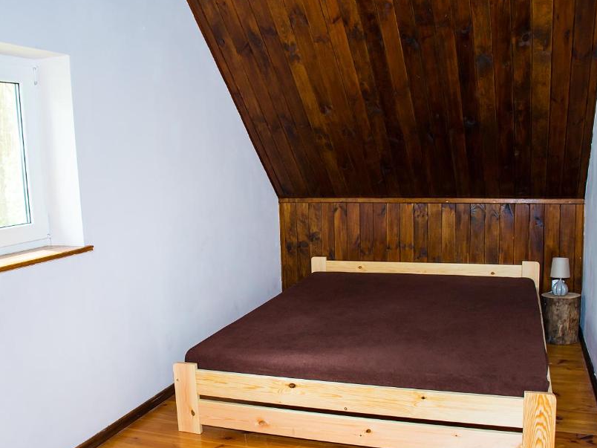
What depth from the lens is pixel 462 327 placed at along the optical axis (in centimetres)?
290

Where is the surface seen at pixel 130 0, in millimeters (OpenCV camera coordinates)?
(-793, -1053, 2942)

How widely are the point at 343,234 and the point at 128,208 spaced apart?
2.14 m

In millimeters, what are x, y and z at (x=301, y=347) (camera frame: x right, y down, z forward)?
(11, 535, 2688)

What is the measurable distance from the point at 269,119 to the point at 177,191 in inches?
39.1

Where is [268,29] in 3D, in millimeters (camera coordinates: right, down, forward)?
(-164, -1059, 3402)

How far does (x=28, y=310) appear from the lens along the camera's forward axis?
234cm

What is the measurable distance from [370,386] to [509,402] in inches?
20.3

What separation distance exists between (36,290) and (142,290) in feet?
2.26

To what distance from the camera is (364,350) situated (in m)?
2.60

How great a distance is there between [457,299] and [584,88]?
4.39ft

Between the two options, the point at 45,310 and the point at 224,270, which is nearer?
the point at 45,310

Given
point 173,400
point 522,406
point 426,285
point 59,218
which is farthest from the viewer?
point 426,285

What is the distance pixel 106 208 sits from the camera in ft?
9.16

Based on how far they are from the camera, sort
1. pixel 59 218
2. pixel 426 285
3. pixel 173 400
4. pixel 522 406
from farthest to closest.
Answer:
pixel 426 285, pixel 173 400, pixel 59 218, pixel 522 406

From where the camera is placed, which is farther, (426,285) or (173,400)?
(426,285)

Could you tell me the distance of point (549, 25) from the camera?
3.08 metres

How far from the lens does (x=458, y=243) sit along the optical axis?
4.42 m

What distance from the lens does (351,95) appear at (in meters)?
3.70

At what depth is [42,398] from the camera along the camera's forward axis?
7.84 feet

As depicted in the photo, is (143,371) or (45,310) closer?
(45,310)

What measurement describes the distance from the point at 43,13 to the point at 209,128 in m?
1.37

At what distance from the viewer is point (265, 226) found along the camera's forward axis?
4601 mm
